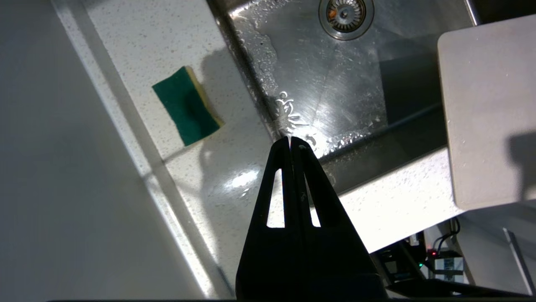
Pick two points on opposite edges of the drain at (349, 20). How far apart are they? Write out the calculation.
Real size: about 10.9 cm
Edge pixels: (320, 20), (372, 20)
Size in the image = 372 - 320 = 52 px
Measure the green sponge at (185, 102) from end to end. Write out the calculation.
Real size: about 9.7 cm
Edge pixels: (170, 76), (205, 136)
Size in the image = sqrt((205 - 170)^2 + (136 - 76)^2) = 69 px
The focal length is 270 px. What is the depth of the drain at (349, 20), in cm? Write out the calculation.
Distance from the camera = focal length * real size / size in the image = 270 * 10.9 / 52 = 56.6 cm
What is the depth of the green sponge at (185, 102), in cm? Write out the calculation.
Distance from the camera = focal length * real size / size in the image = 270 * 9.7 / 69 = 38.0 cm
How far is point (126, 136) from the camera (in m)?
0.36
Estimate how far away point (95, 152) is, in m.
0.34
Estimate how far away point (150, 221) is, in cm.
35.3
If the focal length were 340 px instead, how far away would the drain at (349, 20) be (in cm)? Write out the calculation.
Distance from the camera = focal length * real size / size in the image = 340 * 10.9 / 52 = 71.3 cm
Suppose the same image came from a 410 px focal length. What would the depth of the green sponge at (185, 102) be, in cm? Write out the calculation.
Distance from the camera = focal length * real size / size in the image = 410 * 9.7 / 69 = 57.6 cm
